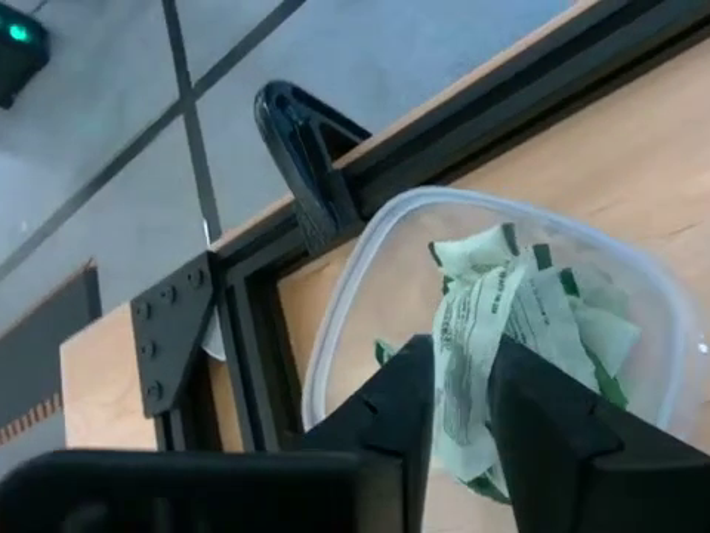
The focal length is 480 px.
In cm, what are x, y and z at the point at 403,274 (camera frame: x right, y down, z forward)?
(1.9, 0.3, 18.8)

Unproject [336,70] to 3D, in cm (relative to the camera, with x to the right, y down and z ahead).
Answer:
(-4.8, -54.1, 133.4)

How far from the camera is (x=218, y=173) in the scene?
155.4cm

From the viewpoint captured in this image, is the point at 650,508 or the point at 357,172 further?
the point at 357,172

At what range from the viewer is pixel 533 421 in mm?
68

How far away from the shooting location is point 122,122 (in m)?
1.942

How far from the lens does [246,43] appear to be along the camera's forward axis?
1.582 metres

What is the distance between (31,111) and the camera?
2.438m

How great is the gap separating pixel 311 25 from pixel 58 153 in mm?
1423

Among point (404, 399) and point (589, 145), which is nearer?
point (404, 399)

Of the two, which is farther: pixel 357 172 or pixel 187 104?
pixel 187 104

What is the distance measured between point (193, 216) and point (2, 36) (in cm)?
157.7

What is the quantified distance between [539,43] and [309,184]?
0.092 metres

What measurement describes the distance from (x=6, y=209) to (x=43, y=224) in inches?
15.98

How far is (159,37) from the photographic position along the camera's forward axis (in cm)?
189.1

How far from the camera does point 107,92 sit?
2049 millimetres

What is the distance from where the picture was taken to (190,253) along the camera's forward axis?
1571mm

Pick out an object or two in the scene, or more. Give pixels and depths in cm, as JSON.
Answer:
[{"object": "sachet", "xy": [474, 333], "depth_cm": 10.4}, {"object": "cup", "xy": [661, 296], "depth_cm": 13.0}]
